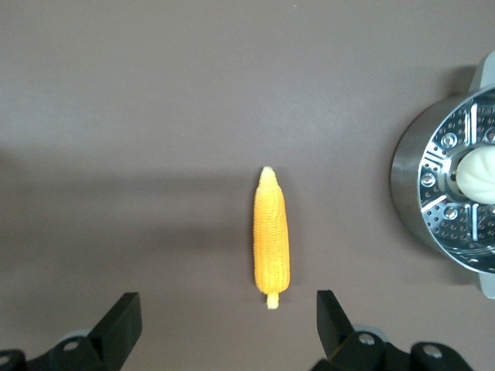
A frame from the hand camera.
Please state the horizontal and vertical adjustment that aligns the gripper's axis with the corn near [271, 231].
It's 4.3 centimeters to the right and 3.1 centimeters down in the gripper's frame.
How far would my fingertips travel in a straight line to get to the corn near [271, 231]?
Distance is 25.2 centimeters.
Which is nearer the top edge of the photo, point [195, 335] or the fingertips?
The fingertips are nearer the top of the photo than point [195, 335].
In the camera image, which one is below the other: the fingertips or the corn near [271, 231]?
In the camera image, the fingertips are below the corn near [271, 231].
